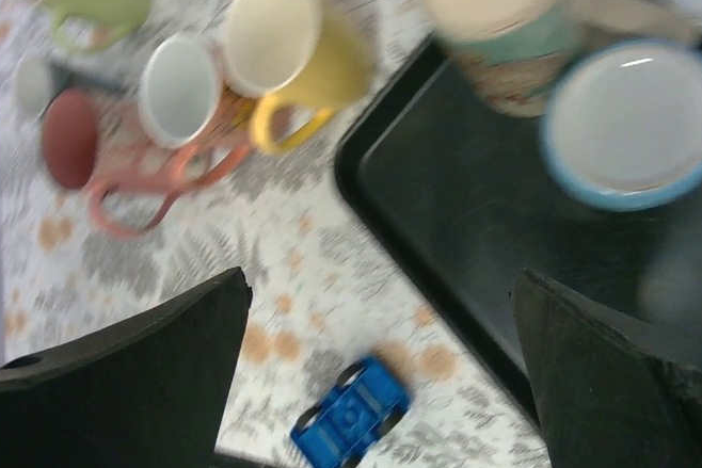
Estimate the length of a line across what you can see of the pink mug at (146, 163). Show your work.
Real span ~ 16.3 cm
Edge pixels: (45, 162), (237, 165)
Apparent span = sqrt((237 - 45)**2 + (165 - 162)**2) = 192 px
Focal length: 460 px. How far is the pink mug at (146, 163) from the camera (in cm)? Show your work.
Depth = focal length * real span / apparent span = 460 * 16.3 / 192 = 39.1 cm
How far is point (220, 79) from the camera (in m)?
0.324
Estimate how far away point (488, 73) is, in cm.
24.9
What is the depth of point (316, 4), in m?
0.287
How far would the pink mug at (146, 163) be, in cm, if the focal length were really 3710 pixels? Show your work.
Depth = focal length * real span / apparent span = 3710 * 16.3 / 192 = 315.0 cm
